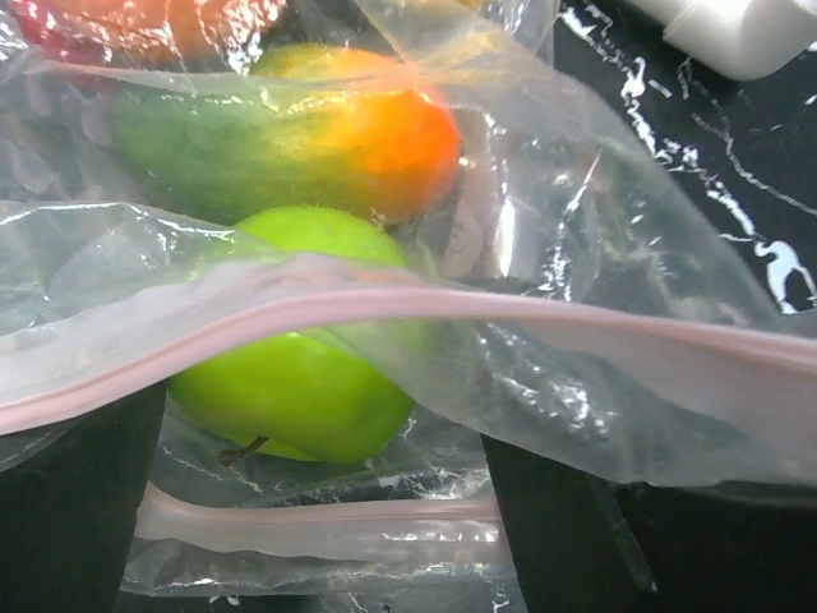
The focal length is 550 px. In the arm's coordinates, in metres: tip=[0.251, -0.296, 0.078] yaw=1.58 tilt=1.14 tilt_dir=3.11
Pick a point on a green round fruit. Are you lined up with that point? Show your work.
Green round fruit: pixel (286, 390)
Spot straight below the gripper: (318, 377)
Gap right in the image: about -0.009 m
Gap up in the image: about -0.005 m
Image right, in the arm's axes = (cos(yaw), sin(yaw)) = (cos(1.58), sin(1.58)) = (-0.009, 1.000)
Image up, in the arm's axes = (-sin(yaw), cos(yaw)) = (-1.000, -0.009)
Move = gap right * image right + gap up * image up = -0.009 * (-0.009, 1.000) + (-0.005) * (-1.000, -0.009) = (0.005, -0.009) m
Target = tip + move = (0.251, -0.296) + (0.005, -0.009) = (0.256, -0.305) m
Distance to move = sqrt(0.005^2 + (-0.009)^2) = 0.010 m
Lined up (within 0.02 m)? 0.010 < 0.02, so yes
